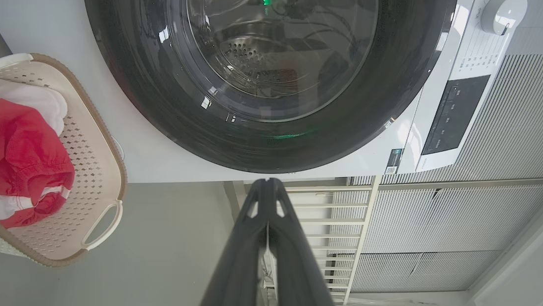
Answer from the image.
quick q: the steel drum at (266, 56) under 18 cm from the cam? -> no
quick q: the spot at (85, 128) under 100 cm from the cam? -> yes
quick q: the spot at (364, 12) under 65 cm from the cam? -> yes
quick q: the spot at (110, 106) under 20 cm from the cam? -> no
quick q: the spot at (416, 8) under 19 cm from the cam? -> no
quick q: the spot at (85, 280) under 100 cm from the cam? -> yes
